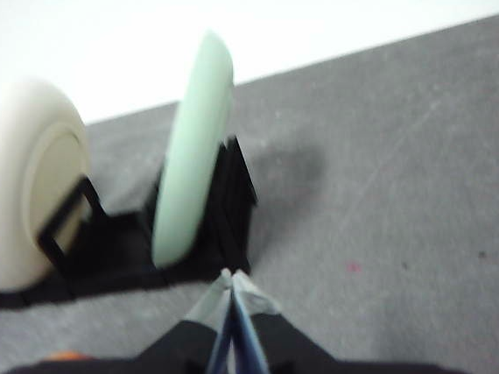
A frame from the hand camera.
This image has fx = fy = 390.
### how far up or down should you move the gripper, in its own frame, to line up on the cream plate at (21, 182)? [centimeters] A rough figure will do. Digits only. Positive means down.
2

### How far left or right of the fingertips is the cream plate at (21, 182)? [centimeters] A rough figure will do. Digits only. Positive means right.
-17

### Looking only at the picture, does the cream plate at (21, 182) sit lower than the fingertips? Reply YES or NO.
NO

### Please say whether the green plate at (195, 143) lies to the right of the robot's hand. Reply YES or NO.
NO

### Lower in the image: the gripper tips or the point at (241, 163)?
the gripper tips

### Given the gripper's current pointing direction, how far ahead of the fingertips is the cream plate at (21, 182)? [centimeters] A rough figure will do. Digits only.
18

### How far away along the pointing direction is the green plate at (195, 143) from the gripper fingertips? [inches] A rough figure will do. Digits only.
5

